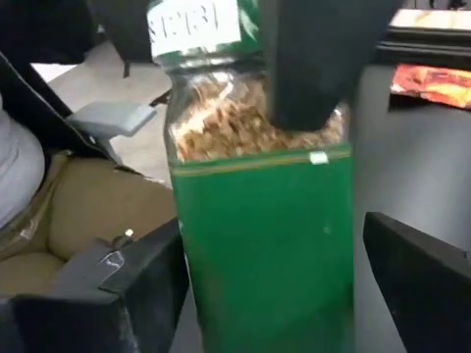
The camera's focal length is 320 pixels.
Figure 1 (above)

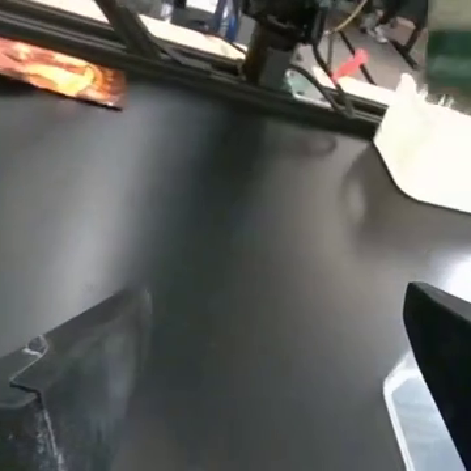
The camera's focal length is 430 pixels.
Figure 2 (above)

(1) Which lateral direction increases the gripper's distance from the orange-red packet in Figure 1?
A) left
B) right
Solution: A
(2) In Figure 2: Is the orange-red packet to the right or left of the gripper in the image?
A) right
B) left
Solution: B
